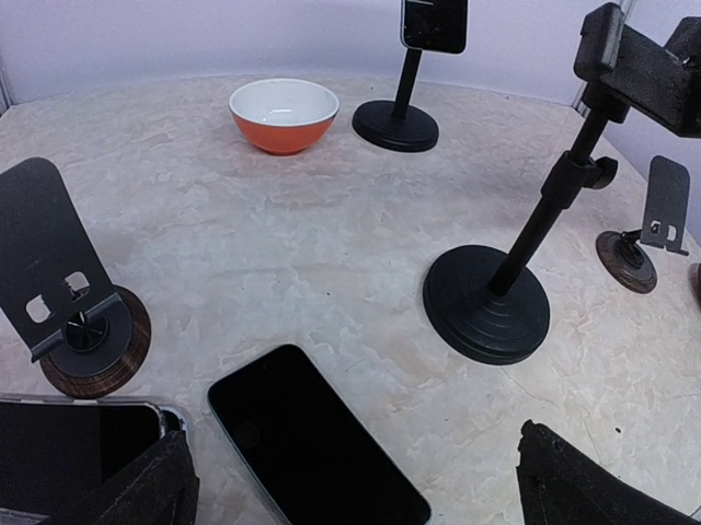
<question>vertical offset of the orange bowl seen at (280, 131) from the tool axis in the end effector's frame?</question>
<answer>4.5 cm up</answer>
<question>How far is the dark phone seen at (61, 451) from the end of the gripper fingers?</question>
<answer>19.1 cm</answer>
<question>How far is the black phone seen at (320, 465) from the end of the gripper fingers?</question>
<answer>12.8 cm</answer>
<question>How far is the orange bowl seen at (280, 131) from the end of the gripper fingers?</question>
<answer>32.1 cm</answer>
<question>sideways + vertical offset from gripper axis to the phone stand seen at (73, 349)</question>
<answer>19.0 cm to the left / 5.9 cm down</answer>
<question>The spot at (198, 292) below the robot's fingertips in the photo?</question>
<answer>no</answer>
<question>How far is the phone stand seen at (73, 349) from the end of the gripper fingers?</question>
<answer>22.5 cm</answer>
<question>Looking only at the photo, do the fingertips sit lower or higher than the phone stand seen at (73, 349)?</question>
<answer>lower</answer>
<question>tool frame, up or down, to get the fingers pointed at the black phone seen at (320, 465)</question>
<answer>down</answer>
